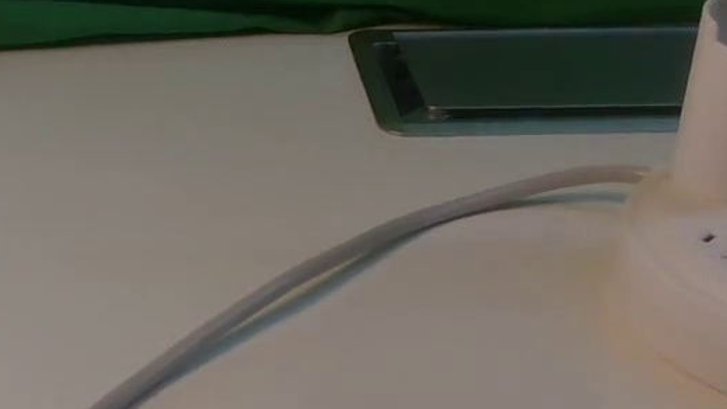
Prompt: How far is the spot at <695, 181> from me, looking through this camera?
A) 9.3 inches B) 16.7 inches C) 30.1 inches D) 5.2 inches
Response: B)

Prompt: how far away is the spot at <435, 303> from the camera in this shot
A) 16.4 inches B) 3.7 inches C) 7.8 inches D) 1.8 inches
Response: A)

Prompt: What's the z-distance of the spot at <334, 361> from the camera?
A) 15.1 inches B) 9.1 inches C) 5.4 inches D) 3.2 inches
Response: A)

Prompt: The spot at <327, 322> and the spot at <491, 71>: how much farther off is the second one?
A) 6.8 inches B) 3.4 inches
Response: A)

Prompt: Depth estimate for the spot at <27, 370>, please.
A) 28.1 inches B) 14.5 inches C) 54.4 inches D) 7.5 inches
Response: B)

